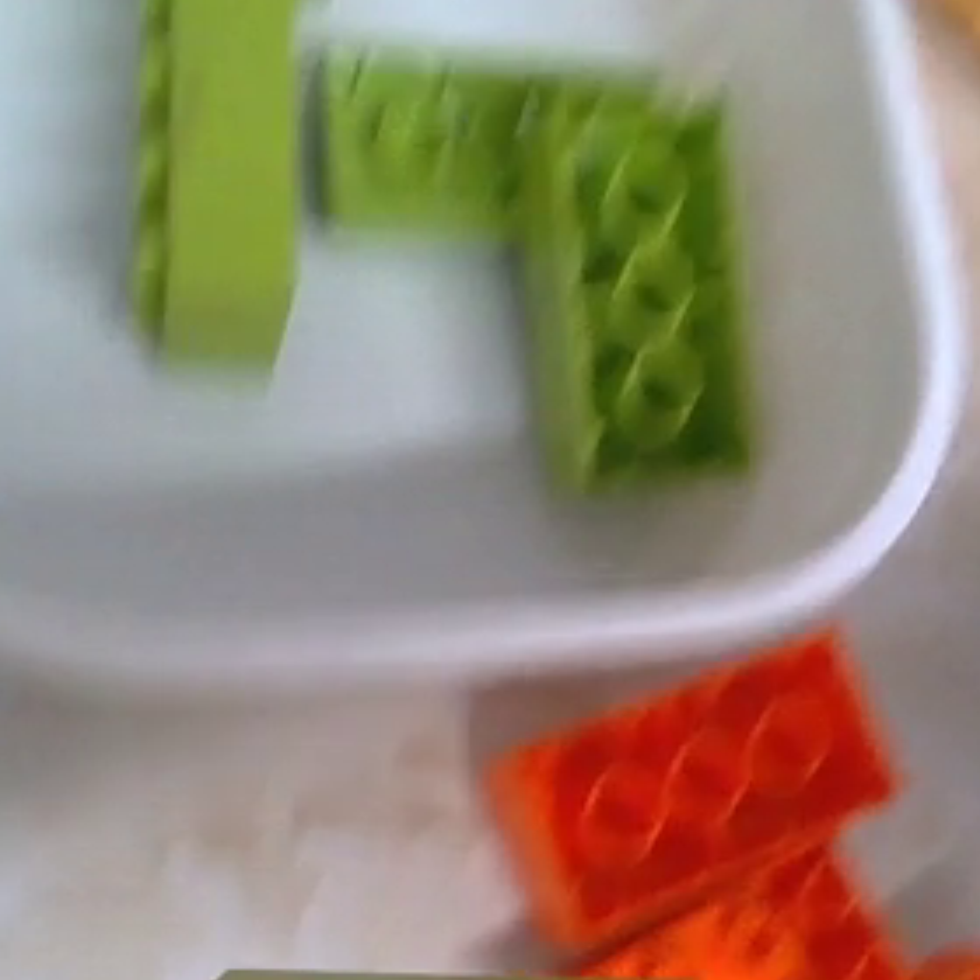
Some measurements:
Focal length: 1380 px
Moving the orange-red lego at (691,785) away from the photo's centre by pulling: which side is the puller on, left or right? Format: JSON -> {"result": "right"}
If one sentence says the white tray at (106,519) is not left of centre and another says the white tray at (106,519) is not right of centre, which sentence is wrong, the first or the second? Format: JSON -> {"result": "the first"}
